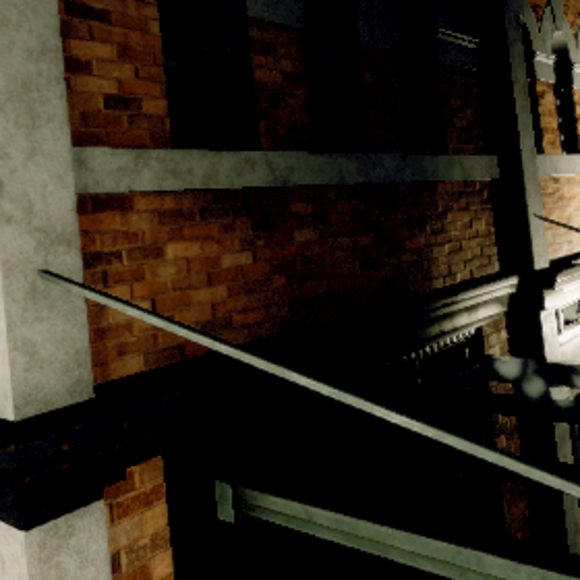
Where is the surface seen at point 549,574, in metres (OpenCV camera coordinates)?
(0.69, 0.75, 2.03)

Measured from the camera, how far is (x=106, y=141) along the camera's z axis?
240 cm

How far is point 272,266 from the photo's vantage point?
314cm

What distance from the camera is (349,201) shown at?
365 centimetres

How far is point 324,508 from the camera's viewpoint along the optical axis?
2498 mm

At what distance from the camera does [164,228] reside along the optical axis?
262cm

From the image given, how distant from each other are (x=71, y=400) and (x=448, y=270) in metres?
3.01

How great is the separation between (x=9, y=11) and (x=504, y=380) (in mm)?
3665

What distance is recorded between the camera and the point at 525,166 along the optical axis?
4.95 m

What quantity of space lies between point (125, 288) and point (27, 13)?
3.42 feet

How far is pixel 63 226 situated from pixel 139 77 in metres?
0.79

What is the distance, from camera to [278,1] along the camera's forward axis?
10.4ft

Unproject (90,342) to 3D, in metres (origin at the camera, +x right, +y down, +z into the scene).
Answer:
(-0.72, 0.18, 2.35)

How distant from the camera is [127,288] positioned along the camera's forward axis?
8.13 ft

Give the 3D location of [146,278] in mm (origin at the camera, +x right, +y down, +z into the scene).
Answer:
(-568, -53, 2548)

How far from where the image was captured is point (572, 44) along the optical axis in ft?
21.2

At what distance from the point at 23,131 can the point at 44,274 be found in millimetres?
456

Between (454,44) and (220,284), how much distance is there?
9.58 ft
